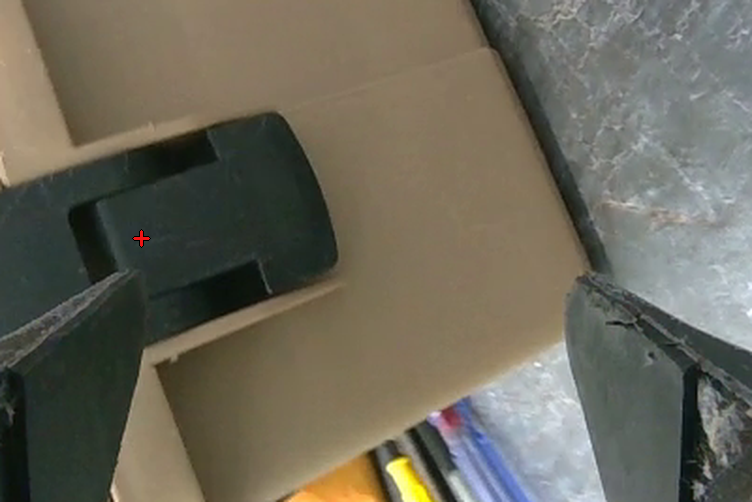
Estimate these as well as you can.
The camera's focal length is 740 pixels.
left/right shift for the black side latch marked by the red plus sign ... 6 cm left.
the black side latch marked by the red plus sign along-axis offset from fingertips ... 3 cm.
